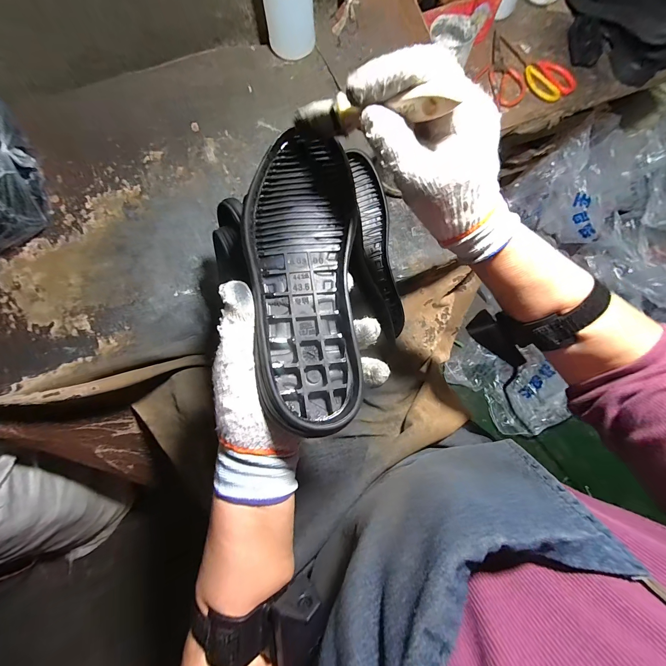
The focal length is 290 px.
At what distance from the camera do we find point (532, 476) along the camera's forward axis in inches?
9.57

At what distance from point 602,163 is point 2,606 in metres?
2.228

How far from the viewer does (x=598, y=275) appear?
38.45 inches

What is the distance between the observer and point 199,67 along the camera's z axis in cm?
57.3

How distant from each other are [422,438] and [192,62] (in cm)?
80.8

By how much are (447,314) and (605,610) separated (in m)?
0.471

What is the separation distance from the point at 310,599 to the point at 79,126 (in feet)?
2.626

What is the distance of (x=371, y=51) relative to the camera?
1.933 feet

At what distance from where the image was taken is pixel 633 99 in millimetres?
919

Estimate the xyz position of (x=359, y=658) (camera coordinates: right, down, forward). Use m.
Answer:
(0.016, 0.198, 0.177)

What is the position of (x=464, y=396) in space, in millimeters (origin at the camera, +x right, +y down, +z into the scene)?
(431, 208, 947)

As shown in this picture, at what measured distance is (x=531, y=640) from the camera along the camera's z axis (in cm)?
15.3

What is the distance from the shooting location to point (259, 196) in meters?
0.284

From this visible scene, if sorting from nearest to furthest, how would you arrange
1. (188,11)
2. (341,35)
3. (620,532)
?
(620,532)
(188,11)
(341,35)

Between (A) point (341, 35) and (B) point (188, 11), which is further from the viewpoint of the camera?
(A) point (341, 35)

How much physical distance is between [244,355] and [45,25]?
2.374 ft

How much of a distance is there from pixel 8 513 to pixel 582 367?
947 millimetres

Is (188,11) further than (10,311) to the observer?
Yes

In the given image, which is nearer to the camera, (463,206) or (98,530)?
(463,206)

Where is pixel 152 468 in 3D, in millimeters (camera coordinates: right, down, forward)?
(-379, 284, 607)

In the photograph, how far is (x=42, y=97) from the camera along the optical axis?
532 mm

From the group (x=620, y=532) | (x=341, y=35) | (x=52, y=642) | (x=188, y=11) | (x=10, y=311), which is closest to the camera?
(x=620, y=532)

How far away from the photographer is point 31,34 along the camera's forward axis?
1.584 feet
